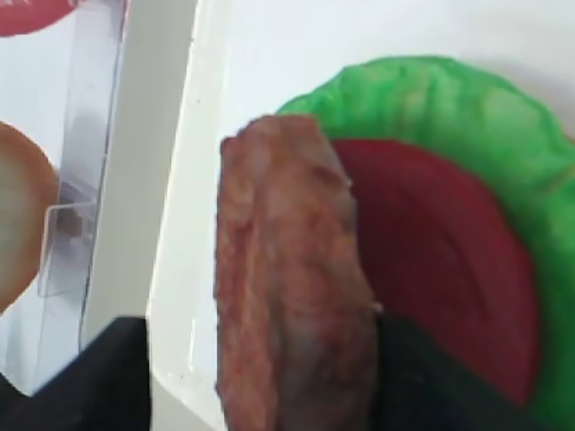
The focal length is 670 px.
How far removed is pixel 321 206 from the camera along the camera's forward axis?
0.387 feet

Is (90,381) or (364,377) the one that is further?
(364,377)

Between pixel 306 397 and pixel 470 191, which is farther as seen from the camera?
pixel 470 191

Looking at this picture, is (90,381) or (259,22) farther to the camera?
(259,22)

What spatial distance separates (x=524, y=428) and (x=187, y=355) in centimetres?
20.1

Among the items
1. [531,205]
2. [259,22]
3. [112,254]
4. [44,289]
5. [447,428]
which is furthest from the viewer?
[44,289]

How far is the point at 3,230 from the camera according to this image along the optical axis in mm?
283

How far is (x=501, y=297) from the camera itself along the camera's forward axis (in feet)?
0.48

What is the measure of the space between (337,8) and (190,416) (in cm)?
16.5

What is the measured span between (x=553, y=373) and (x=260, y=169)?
79 mm

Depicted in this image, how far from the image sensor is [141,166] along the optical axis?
253 mm

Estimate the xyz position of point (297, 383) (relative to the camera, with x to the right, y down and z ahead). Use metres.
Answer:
(0.002, 0.028, 0.111)

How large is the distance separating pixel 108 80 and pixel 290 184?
17.9cm

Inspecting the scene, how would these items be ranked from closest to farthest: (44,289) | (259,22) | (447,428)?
(447,428), (259,22), (44,289)

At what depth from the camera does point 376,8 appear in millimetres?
193

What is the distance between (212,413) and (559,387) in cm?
15.0

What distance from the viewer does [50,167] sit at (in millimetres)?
294

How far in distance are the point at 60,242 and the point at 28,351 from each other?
85mm

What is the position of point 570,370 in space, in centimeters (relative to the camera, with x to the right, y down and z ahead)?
(6.0, 3.3, 14.6)

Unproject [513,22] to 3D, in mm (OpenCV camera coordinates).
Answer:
(55, -47, 169)

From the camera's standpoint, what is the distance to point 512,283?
14.4cm

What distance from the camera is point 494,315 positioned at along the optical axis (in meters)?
0.15

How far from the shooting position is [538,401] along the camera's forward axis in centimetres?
15.1
